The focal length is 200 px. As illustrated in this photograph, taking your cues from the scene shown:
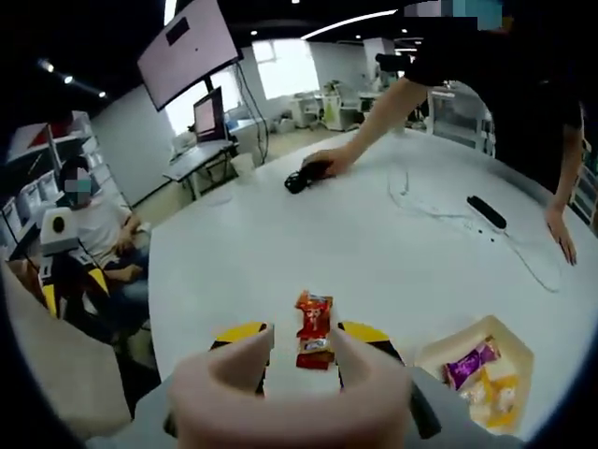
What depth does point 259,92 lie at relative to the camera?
376.0cm

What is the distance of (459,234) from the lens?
284mm

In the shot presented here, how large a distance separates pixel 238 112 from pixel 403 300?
483.2 cm

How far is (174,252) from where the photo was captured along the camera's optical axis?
0.417 meters

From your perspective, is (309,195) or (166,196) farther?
(166,196)

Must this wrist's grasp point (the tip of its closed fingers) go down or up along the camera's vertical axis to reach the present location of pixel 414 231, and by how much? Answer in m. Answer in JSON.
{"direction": "up", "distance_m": 0.055}

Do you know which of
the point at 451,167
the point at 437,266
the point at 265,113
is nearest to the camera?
the point at 437,266

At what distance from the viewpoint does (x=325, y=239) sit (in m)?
0.349

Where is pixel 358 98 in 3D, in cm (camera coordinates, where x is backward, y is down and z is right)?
(-273.9, -226.7, 95.6)

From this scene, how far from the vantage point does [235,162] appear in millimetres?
568

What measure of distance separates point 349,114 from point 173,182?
12.875ft

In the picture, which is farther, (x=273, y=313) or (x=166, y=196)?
(x=166, y=196)

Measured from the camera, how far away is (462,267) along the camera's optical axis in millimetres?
237

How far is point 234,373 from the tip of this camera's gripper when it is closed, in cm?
8.0

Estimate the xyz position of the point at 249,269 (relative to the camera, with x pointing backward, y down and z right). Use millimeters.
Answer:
(-332, 67, -93)

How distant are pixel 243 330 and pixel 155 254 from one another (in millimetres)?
502

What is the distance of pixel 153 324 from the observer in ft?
0.874

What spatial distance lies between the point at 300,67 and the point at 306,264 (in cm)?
544.9

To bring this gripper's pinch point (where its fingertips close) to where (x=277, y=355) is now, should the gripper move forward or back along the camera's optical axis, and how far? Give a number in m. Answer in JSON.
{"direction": "forward", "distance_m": 0.084}

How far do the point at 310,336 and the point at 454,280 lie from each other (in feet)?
0.740

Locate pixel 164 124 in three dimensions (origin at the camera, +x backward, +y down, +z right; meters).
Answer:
(-2.922, -2.204, -2.849)

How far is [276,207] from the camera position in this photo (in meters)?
0.462

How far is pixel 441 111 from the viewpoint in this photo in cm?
102.2

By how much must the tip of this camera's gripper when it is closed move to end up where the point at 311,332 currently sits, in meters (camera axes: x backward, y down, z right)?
(-0.062, 0.052, -0.002)

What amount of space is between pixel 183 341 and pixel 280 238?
25.9 cm

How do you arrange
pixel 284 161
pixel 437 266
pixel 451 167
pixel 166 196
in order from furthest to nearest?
1. pixel 166 196
2. pixel 284 161
3. pixel 451 167
4. pixel 437 266

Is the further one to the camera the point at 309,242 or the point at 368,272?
the point at 309,242
